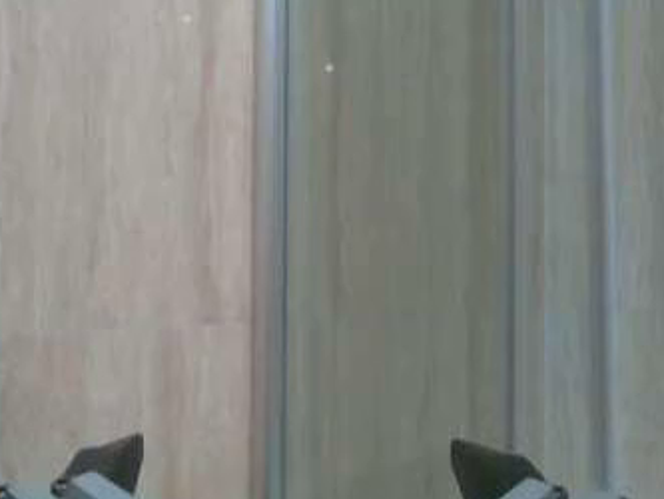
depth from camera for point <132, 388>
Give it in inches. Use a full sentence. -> Point <132, 388> is at a depth of 32.6in.
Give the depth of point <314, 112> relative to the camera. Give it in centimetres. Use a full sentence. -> In camera coordinates, point <314, 112> has a depth of 92.9cm.
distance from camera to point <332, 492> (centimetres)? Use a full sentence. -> The distance between the lens and point <332, 492> is 87.7cm.
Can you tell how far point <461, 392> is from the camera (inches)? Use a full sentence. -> Point <461, 392> sits 29.4in from the camera.
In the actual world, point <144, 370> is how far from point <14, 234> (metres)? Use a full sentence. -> The actual distance between point <144, 370> and point <14, 234> is close to 0.215m.
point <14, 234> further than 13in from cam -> Yes.
